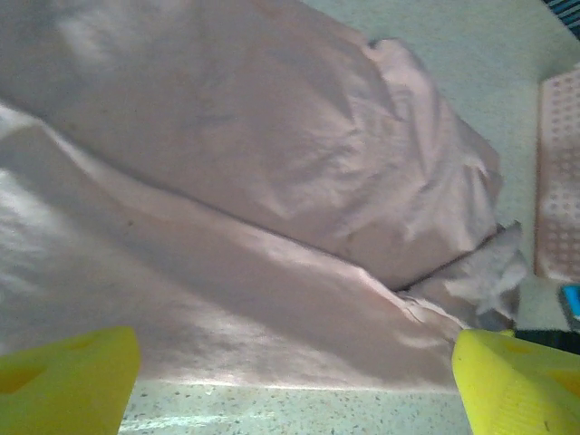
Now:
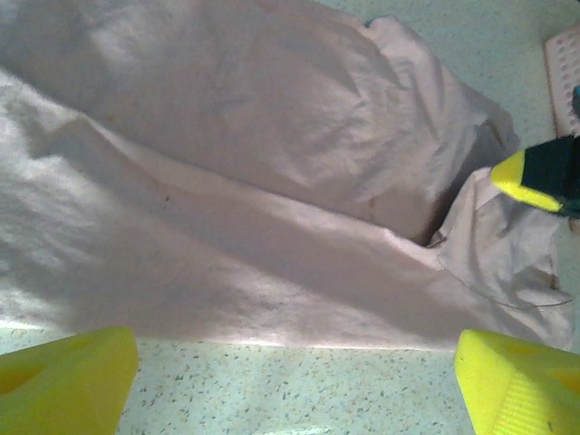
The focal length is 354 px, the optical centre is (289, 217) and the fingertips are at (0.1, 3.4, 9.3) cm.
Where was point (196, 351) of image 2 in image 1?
[144, 389]
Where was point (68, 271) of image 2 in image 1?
[4, 303]
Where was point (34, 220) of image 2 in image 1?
out of view
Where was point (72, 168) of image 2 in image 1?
[21, 184]
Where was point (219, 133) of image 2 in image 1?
[197, 152]
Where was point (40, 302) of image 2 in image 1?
out of view
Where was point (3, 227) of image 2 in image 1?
out of view
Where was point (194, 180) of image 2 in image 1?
[162, 205]
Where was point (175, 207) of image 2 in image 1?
[137, 234]
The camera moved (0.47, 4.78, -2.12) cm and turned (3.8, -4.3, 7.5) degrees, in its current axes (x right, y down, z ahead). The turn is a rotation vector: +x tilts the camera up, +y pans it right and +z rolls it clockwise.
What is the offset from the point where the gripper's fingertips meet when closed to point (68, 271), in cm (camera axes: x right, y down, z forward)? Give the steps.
In image 1: (4, 303)
Lens distortion: small
With the camera's turn undone = (4, 303) rotated by (-3.8, 4.3, -7.5) degrees = (54, 357)
Shift in y = 357 - 271 = 86 px
Pixels from centre = 357 - 217 = 140 px
Depth = (focal length * move down - pixels from centre * move ahead) / shift = (354 * 4.78 - 140 * (-2.12)) / 86 = (1692.12 - (-296.8)) / 86 = 1988.92 / 86 = 23.1 cm
Right of the camera ~ -14.6 cm
Down from the camera ~ 3.6 cm
Offset = (right, down, depth) - fingertips = (-14.6, 3.6, 23.1) - (0.1, 3.4, 9.3) = (-14.7, 0.2, 13.8) cm
If I closed now, would that point be between the fingertips? no
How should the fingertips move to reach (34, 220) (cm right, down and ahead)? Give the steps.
In image 1: out of view, so can't triangulate
Depth by eye ~ 22.8 cm
Right of the camera ~ -16.7 cm
Down from the camera ~ 0.2 cm
Offset = (right, down, depth) - fingertips = (-16.7, 0.2, 22.8) - (0.1, 3.4, 9.3) = (-16.8, -3.2, 13.5) cm
If I closed now, would that point be between the fingertips? no
